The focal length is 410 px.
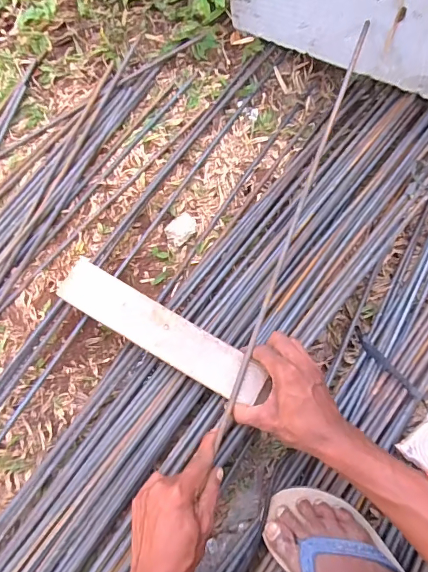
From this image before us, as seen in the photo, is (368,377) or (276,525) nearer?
(276,525)

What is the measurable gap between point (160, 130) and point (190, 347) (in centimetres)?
38.1

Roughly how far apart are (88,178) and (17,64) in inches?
9.68

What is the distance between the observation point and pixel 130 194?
64.5 centimetres

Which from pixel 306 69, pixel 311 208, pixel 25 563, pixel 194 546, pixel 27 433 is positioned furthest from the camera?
pixel 306 69

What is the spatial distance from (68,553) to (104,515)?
5.4 cm

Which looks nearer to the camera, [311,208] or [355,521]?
[355,521]

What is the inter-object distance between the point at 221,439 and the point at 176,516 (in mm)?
99

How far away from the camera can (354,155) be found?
2.079ft

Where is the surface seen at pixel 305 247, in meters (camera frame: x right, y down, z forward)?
(0.132, -0.055, 0.592)

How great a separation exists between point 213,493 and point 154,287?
294 mm

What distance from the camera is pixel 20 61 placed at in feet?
2.269

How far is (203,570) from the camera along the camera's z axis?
0.537 m

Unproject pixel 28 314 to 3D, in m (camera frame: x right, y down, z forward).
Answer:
(-0.269, 0.041, 0.594)

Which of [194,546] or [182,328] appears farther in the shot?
[182,328]

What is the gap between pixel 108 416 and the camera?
0.531 metres

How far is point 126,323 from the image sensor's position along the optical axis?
495mm

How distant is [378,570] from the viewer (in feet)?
1.492

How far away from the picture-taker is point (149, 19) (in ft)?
2.360

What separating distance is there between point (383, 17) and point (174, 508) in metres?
0.683

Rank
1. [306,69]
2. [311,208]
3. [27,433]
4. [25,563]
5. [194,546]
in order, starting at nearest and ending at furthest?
[194,546] < [25,563] < [27,433] < [311,208] < [306,69]

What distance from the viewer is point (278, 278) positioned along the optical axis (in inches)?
22.66

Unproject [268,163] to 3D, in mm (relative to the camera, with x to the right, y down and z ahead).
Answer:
(94, -209, 697)
